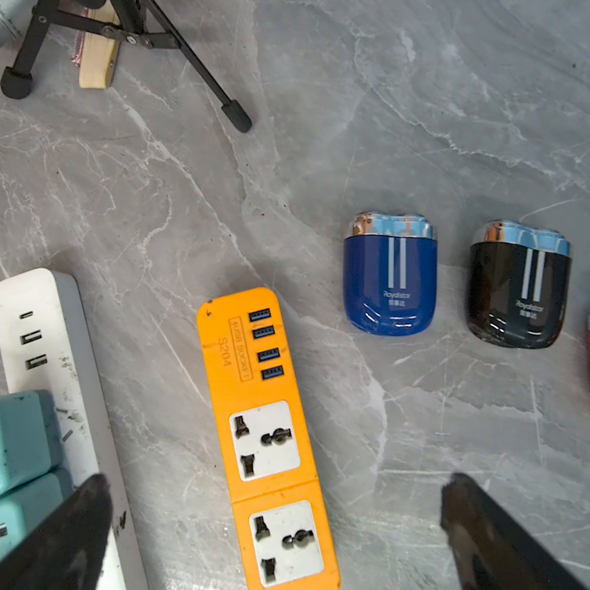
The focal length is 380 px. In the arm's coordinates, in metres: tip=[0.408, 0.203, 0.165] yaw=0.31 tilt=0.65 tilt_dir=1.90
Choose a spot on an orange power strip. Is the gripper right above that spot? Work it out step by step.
Orange power strip: at (262, 445)
Where the gripper would land: (283, 418)
Gap right in the image ≈ -0.012 m
Gap up in the image ≈ -0.013 m
Image right, in the arm's axes = (cos(yaw), sin(yaw)) = (cos(0.31), sin(0.31)) = (0.952, 0.305)
Image up, in the arm's axes = (-sin(yaw), cos(yaw)) = (-0.305, 0.952)
Move = gap right * image right + gap up * image up = -0.012 * (0.952, 0.305) + (-0.013) * (-0.305, 0.952) = (-0.007, -0.016) m
Target = tip + move = (0.408, 0.203) + (-0.007, -0.016) = (0.401, 0.187) m
Length of the move = sqrt((-0.007)^2 + (-0.016)^2) = 0.017 m
Lined up (within 0.02 m)? 0.017 < 0.02, so yes
